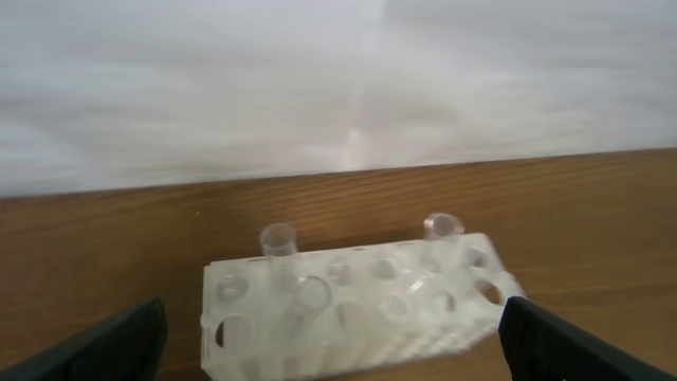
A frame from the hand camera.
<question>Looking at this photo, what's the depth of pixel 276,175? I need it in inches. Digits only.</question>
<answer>14.2</answer>
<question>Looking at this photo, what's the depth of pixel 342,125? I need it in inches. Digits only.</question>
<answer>12.8</answer>
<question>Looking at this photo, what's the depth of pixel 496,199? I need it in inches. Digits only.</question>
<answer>15.0</answer>
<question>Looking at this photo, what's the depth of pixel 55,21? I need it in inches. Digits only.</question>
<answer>8.3</answer>
